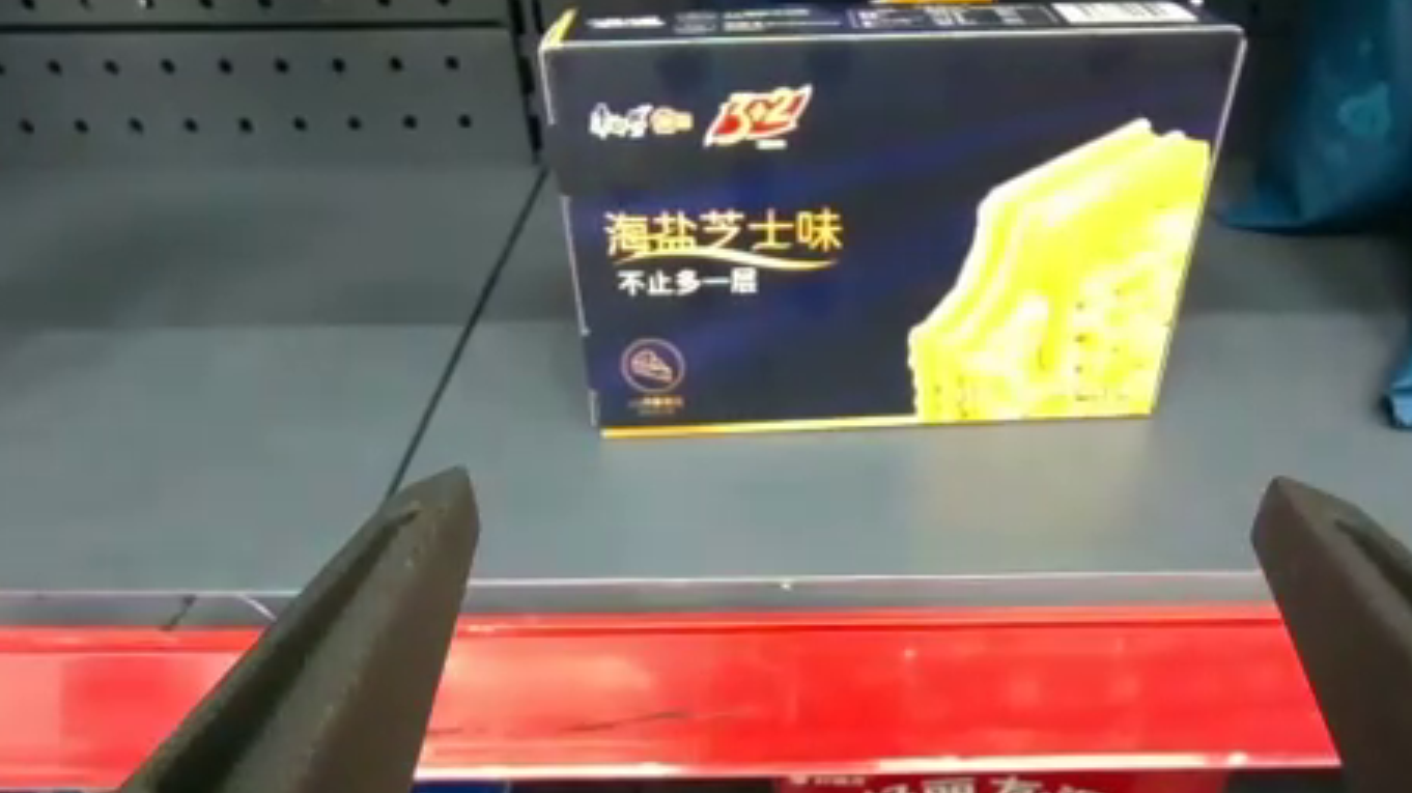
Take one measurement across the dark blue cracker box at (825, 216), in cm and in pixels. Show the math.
Actual size ≈ 15.6 cm
Edges: (566, 226), (1200, 202)
Apparent size = √((1200 − 566)² + (226 − 202)²) = 634 px
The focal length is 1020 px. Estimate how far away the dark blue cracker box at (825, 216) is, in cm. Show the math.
Depth = focal length × actual size ÷ apparent size = 1020 × 15.6 ÷ 634 = 25.1 cm
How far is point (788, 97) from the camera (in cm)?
23.1
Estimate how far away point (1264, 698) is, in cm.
23.9
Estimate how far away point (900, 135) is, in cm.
23.7
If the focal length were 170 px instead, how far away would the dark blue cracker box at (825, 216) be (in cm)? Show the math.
Depth = focal length × actual size ÷ apparent size = 170 × 15.6 ÷ 634 = 4.2 cm
